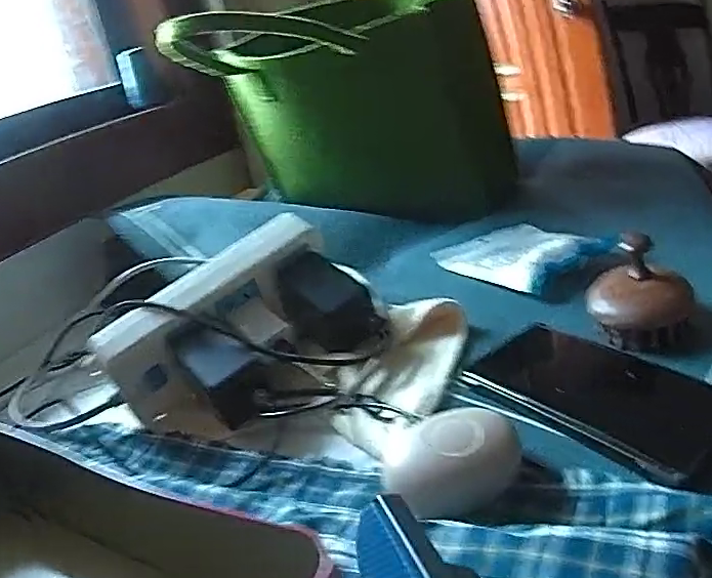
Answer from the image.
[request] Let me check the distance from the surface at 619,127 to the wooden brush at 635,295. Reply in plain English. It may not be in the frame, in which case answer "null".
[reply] I get 1755mm.
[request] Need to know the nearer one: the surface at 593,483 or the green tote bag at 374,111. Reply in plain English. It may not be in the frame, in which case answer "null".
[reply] The surface at 593,483 is nearer.
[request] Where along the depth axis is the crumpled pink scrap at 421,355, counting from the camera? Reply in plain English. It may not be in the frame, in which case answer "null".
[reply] null
